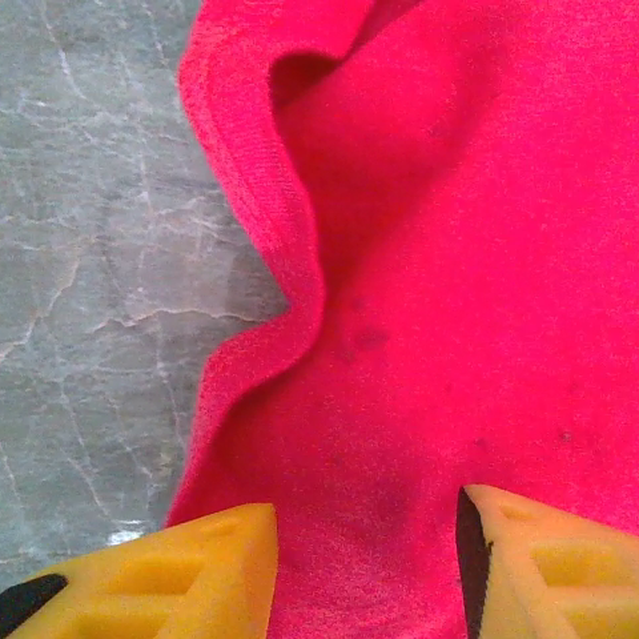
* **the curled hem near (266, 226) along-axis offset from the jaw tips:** 33 mm
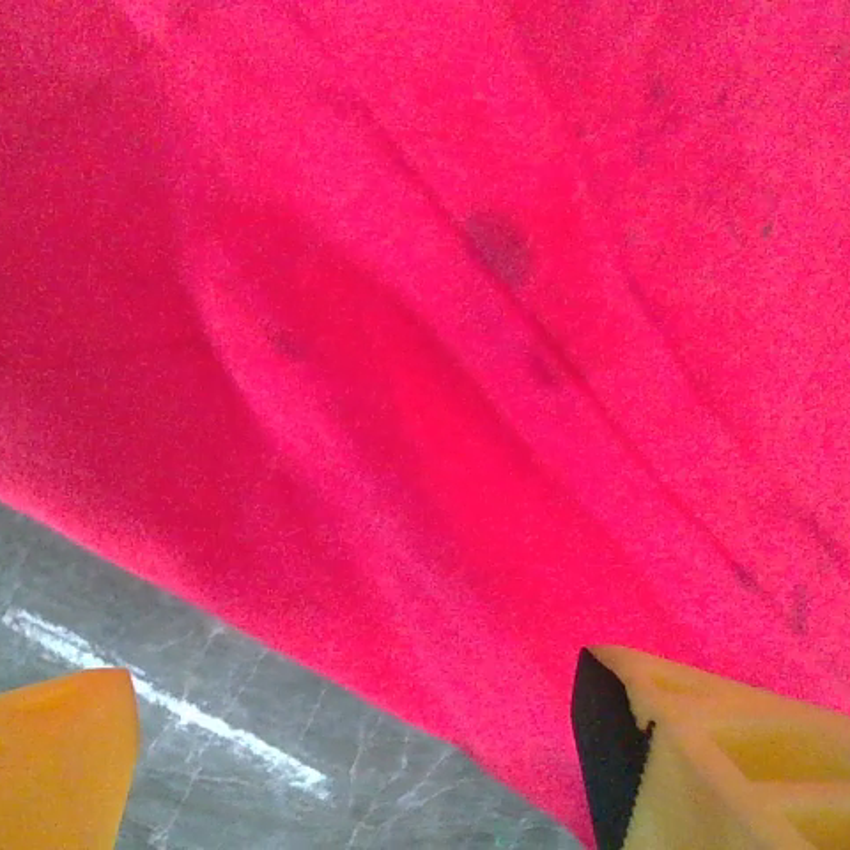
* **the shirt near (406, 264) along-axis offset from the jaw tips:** 58 mm
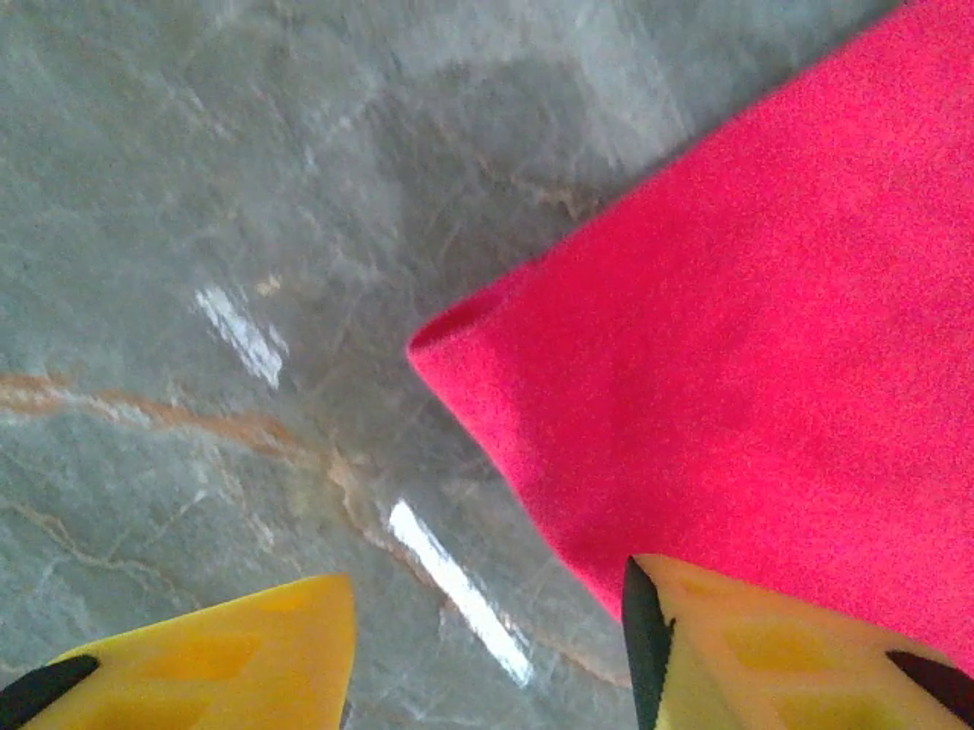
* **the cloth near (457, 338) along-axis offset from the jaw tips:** 16 mm
